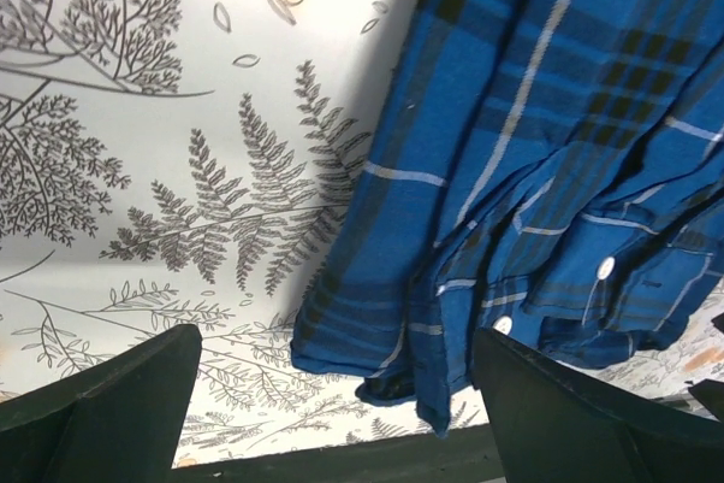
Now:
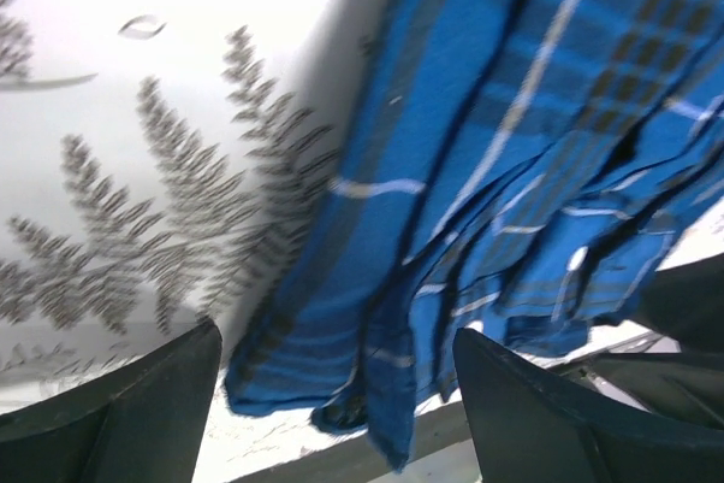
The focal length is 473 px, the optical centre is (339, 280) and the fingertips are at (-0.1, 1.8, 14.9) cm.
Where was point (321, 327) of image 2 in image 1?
[364, 290]
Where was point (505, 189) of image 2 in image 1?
[517, 186]
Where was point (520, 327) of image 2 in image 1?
[552, 331]
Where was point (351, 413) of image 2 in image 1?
[392, 388]
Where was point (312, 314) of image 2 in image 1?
[355, 276]
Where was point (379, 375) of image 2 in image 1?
[420, 347]
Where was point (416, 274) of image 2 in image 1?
[443, 254]
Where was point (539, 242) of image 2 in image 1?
[562, 245]
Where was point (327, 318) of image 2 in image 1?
[369, 284]
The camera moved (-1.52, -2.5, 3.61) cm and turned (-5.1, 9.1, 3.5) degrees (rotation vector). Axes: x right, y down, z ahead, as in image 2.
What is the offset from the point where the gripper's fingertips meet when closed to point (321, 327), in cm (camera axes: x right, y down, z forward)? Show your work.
Same point in image 1: (364, 290)
Lens distortion: small
Corrected for the turn = (364, 290) rotated by (5.1, -9.1, -3.5) degrees = (288, 248)
Shift in y = 248 - 327 = -79 px
Pixels from centre = 248 - 280 = -32 px
Depth = (focal length * move down - pixels from centre * move ahead) / shift = (473 * (-2.5) - (-32) * 3.61) / (-79) = (-1182.5 - (-115.52)) / (-79) = -1066.98 / (-79) = 13.5 cm
Right of the camera = (x - centre x) * depth / focal length = (321 - 339) * 13.5 / 473 = -0.5 cm
Down from the camera = (y - centre y) * depth / focal length = (327 - 280) * 13.5 / 473 = 1.3 cm
Offset = (right, down, depth) - fingertips = (-0.5, 1.3, 13.5) - (-0.1, 1.8, 14.9) = (-0.4, -0.5, -1.4) cm
Between the fingers? maybe
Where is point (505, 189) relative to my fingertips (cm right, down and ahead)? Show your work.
Same point in image 1: (517, 186)
Lens distortion: small
Corrected for the turn = (517, 186) rotated by (5.1, -9.1, -3.5) degrees = (431, 138)
Shift in x = 431 - 505 = -74 px
Pixels from centre = 431 - 339 = 92 px
Depth = (focal length * move right - pixels from centre * move ahead) / shift = (473 * (-1.52) - 92 * 3.61) / (-74) = (-718.96 - 332.12) / (-74) = -1051.08 / (-74) = 14.2 cm
Right of the camera = (x - centre x) * depth / focal length = (505 - 339) * 14.2 / 473 = 5.0 cm
Down from the camera = (y - centre y) * depth / focal length = (189 - 280) * 14.2 / 473 = -2.7 cm
Offset = (right, down, depth) - fingertips = (5.0, -2.7, 14.2) - (-0.1, 1.8, 14.9) = (5.1, -4.5, -0.7) cm
Between the fingers? no
